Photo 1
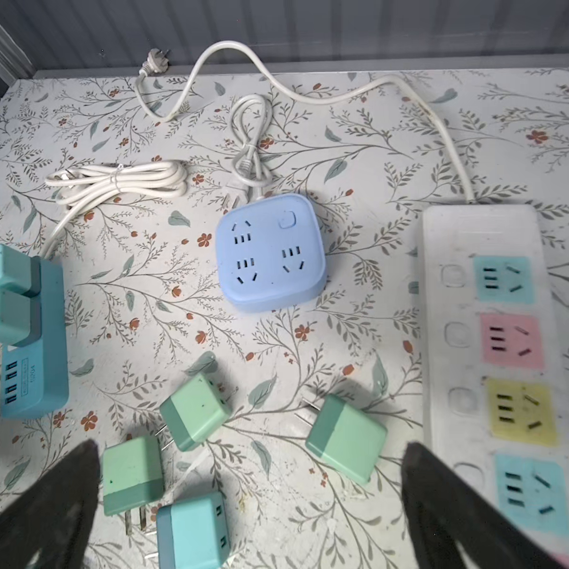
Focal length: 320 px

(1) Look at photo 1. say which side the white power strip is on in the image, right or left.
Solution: Right
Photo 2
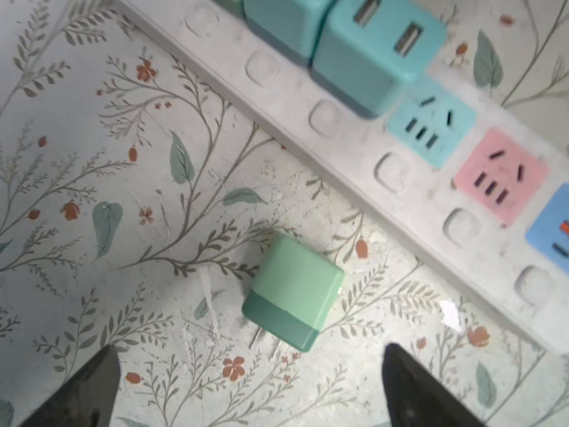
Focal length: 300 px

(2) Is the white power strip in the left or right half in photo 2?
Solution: Right
